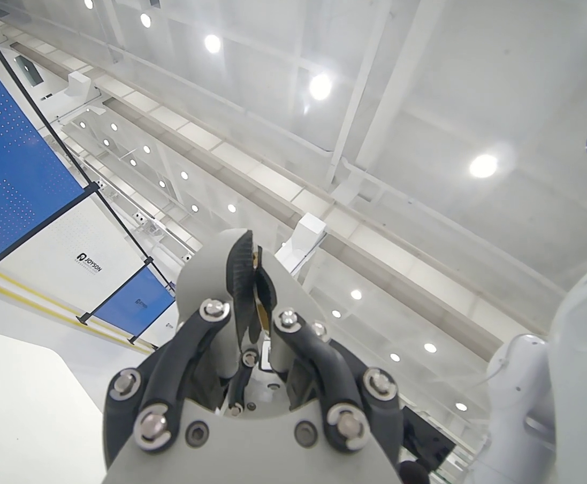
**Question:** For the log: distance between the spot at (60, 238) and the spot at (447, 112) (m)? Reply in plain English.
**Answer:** Somewhere around 4.22 m.

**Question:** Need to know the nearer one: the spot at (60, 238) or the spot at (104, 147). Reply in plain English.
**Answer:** The spot at (60, 238) is closer to the camera.

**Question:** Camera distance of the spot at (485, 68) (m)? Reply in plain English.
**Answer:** Estimated at 2.66 m.

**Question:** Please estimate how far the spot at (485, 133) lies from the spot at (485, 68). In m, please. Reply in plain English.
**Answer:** roughly 0.72 m

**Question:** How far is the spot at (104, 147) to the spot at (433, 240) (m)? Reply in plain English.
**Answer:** Estimated: 8.65 m.

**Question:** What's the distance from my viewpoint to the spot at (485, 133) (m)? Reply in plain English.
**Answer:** Somewhere near 3.11 m.

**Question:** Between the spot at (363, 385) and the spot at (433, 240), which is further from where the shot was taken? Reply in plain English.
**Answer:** The spot at (433, 240), it's more distant.

